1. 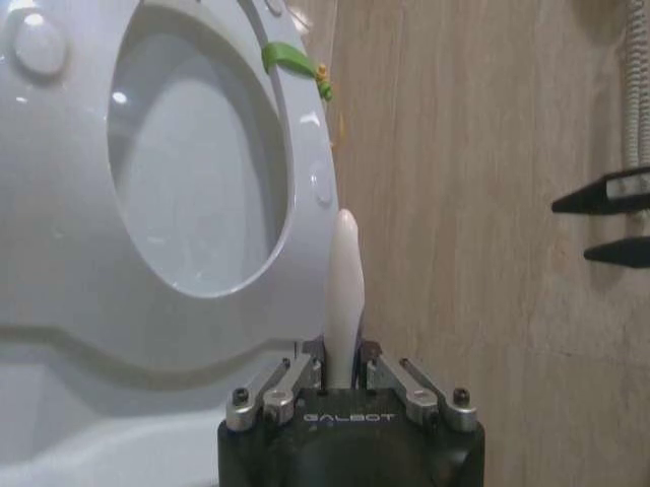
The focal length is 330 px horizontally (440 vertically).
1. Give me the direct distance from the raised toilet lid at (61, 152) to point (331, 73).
34.0 inches
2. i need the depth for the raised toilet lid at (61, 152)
10.2 inches
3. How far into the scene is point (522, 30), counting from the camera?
25.8 inches
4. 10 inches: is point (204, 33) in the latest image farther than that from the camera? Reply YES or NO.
YES
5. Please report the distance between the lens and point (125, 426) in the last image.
13.0 inches
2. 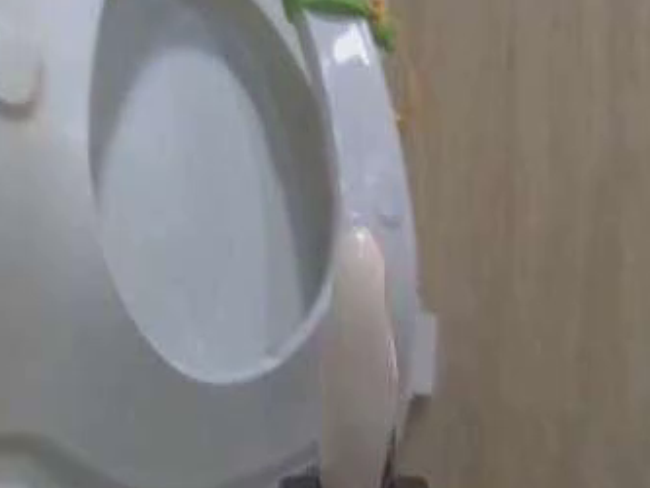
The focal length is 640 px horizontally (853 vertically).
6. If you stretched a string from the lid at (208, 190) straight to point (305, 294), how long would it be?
4.4 inches
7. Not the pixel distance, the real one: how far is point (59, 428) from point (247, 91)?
11.6 inches
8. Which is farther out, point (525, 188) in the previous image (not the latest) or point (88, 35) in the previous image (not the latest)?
point (525, 188) in the previous image (not the latest)
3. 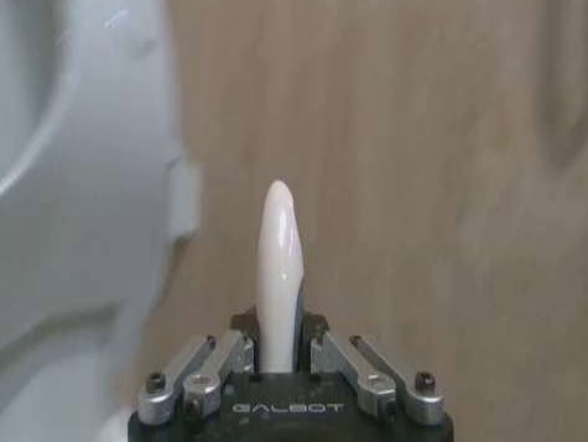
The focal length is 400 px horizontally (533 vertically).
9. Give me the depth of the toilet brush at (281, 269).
7.5 inches
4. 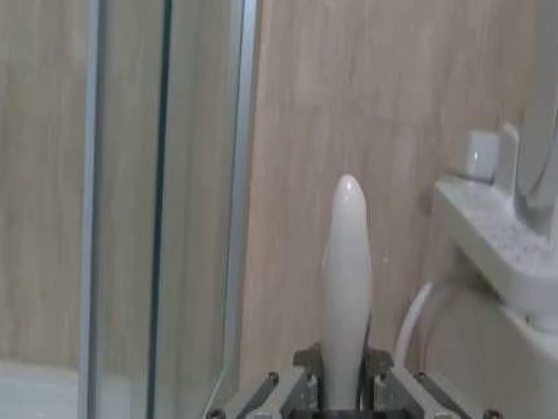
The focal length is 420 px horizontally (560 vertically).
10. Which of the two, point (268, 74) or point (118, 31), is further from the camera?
point (268, 74)
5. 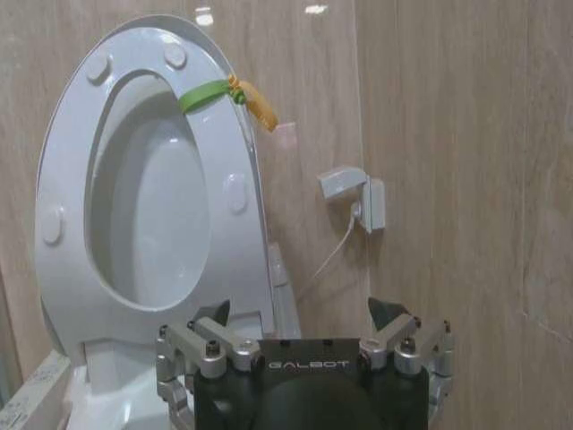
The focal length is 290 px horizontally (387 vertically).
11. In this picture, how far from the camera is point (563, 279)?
11.5 inches
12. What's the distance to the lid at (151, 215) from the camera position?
22.2 inches
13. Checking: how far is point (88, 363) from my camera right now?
20.2 inches
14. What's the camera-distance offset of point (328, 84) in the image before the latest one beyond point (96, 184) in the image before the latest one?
16.1 inches
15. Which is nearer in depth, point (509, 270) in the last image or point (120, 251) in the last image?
point (509, 270) in the last image
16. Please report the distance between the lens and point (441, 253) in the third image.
20.1 inches
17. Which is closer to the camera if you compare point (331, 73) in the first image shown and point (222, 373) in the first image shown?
point (222, 373) in the first image shown
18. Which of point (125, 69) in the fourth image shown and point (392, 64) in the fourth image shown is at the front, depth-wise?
point (125, 69) in the fourth image shown
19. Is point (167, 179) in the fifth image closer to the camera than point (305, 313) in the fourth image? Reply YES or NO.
YES
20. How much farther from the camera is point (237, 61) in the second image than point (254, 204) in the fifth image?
5.9 inches
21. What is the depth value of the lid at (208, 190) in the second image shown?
22.2 inches
